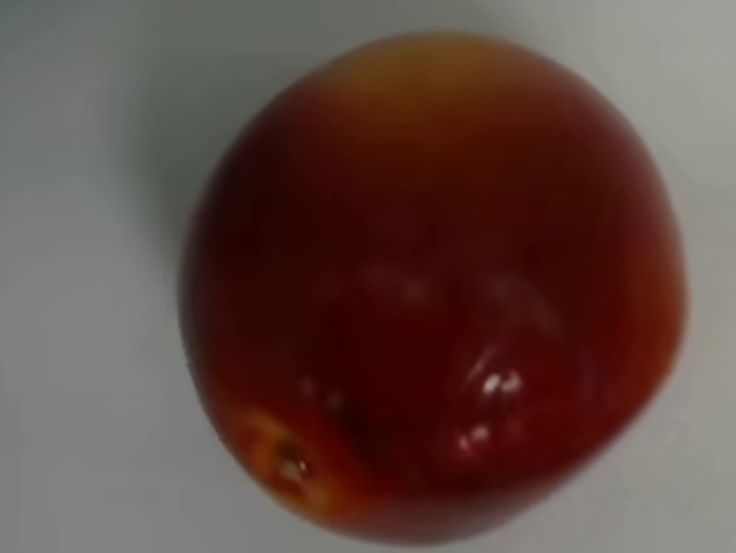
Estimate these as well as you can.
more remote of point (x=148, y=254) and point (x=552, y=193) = point (x=148, y=254)
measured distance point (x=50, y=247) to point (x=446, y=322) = 109 millimeters
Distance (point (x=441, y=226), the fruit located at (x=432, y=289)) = 8 millimeters
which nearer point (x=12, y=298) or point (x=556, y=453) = point (x=556, y=453)
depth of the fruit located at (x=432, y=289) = 178 millimeters
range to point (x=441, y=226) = 180 millimeters
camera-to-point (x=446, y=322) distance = 178 millimeters
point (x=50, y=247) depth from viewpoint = 262 millimeters
